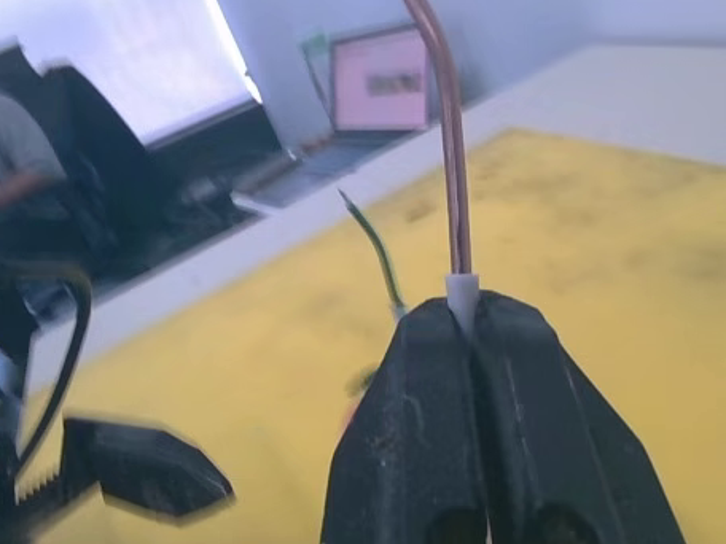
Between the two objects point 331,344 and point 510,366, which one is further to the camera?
point 331,344

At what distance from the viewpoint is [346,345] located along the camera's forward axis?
0.40 meters

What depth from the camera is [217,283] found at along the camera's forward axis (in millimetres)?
591

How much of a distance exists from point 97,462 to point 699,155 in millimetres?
481

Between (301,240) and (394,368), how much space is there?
1.777ft

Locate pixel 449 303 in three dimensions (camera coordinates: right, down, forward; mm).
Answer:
(13, 5, 92)

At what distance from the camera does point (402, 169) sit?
69.1cm

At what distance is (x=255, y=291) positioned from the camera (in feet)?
1.70

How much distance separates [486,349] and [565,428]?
1.6 cm

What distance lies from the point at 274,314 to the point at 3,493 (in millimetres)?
289

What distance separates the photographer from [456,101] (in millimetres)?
96

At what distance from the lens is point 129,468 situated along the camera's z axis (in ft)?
0.62

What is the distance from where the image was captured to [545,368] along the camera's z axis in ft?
0.24

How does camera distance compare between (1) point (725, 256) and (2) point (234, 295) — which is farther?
(2) point (234, 295)

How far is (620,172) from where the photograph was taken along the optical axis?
1.536 ft

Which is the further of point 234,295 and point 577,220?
point 234,295

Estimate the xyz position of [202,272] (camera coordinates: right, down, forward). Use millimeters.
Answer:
(-158, 1, 628)

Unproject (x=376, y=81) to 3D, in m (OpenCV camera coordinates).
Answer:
(0.028, -0.371, 1.199)

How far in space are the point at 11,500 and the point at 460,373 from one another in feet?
0.56

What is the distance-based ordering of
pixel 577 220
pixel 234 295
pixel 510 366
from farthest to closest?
pixel 234 295 → pixel 577 220 → pixel 510 366

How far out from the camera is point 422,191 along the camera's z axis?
0.57m

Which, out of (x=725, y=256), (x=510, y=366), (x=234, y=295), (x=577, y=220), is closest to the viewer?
(x=510, y=366)

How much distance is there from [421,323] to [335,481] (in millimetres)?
25
